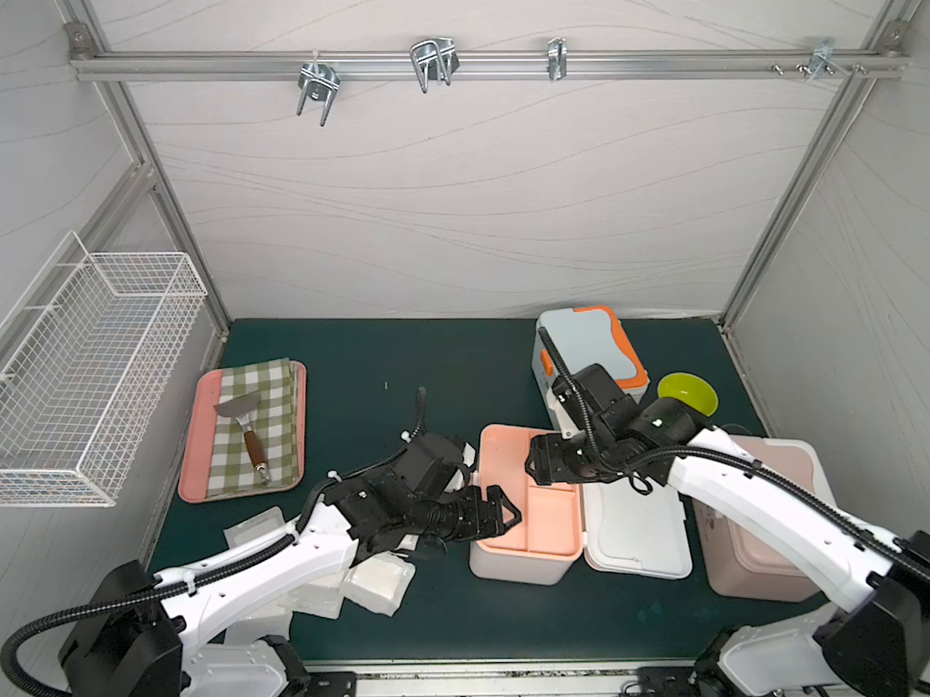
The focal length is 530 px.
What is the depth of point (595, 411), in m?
0.609
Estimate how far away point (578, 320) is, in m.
1.035
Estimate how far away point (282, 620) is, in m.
0.817
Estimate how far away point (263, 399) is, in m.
1.085
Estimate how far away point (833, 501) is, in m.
0.789
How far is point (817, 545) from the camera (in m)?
0.448
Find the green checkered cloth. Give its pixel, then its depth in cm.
(275, 421), 105.0 cm
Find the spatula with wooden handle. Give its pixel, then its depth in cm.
(247, 403), 108.2 cm
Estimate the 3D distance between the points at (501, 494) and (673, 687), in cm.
38.0
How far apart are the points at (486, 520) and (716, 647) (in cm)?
32.9
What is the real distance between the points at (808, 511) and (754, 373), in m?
0.824
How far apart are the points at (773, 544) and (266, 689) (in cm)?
55.9
